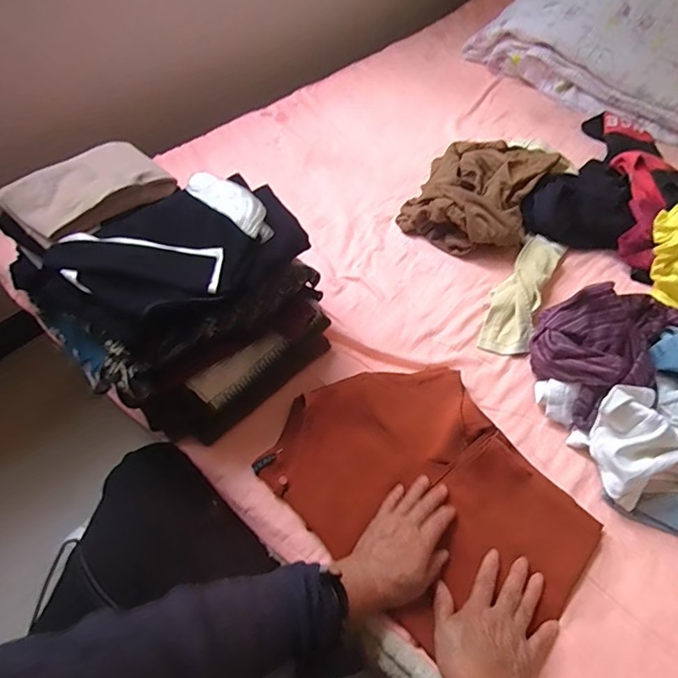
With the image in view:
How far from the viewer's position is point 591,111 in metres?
1.221

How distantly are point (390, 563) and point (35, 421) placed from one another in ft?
3.643

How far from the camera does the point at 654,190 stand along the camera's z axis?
868mm

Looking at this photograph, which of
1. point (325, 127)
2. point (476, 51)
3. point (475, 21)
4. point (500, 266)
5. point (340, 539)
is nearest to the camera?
point (340, 539)

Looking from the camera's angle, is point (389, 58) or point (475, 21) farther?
point (475, 21)

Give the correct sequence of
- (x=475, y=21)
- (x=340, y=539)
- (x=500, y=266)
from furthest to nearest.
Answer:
(x=475, y=21) → (x=500, y=266) → (x=340, y=539)

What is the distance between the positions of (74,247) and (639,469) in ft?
2.405

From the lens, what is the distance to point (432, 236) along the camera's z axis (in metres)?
0.870

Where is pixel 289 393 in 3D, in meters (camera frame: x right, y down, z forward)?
(-0.074, 0.080, 0.665)

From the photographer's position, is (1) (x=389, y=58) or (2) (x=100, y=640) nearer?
(2) (x=100, y=640)

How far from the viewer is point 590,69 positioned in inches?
46.95

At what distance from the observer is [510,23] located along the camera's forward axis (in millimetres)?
1276

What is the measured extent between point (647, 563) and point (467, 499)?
22.5cm

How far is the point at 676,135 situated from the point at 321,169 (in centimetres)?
91.5

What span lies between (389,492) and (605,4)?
1490 millimetres

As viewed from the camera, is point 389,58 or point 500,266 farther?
point 389,58

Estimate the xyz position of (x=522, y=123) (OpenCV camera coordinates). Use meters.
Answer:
(0.485, -0.572, 1.191)

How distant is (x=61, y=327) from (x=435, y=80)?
124.0 centimetres

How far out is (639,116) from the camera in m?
1.170

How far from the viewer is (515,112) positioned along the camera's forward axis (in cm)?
122.1

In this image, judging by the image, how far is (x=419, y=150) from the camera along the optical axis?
1068mm

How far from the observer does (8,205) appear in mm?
625

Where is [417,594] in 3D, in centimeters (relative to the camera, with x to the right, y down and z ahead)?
(8.5, 27.6, 48.5)
